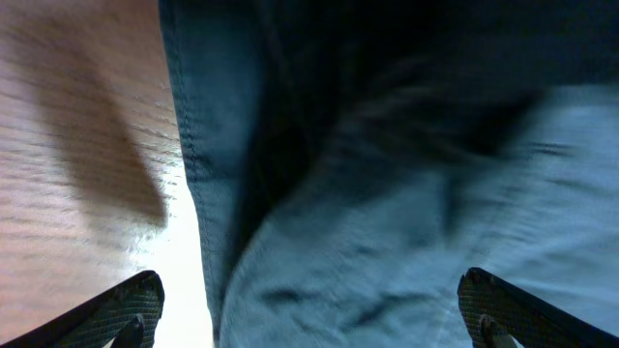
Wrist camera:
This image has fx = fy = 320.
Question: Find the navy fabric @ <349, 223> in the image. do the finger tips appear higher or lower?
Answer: lower

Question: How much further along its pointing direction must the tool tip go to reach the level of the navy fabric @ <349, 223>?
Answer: 3.7 cm

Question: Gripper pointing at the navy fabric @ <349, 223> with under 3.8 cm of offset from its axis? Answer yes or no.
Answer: yes

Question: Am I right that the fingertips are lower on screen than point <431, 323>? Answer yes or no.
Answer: no

